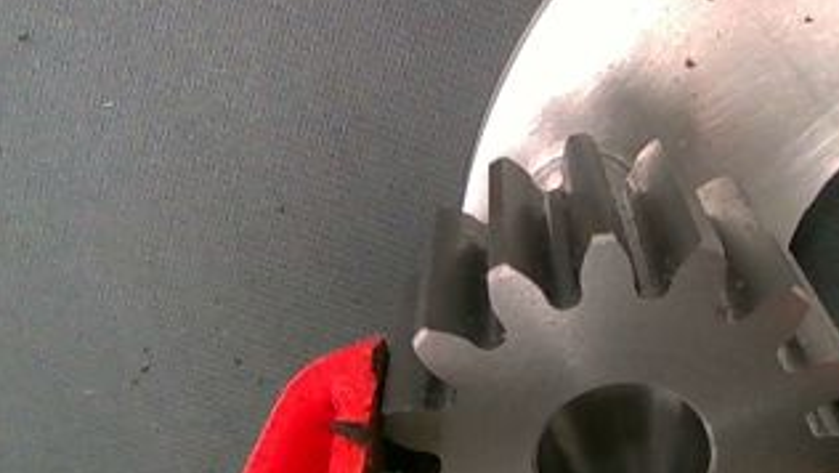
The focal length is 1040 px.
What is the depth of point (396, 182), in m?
0.145
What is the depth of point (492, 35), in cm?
14.0
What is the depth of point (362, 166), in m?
0.145
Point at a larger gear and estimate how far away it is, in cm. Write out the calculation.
Pixel: (638, 354)
Edges: (435, 373), (832, 405)
Size in the image = √((832 - 435)² + (405 - 373)²) = 398 px
Physical size ≈ 3.3 cm
Depth = focal length · physical size / size in the image = 1040 · 3.3 / 398 = 8.6 cm
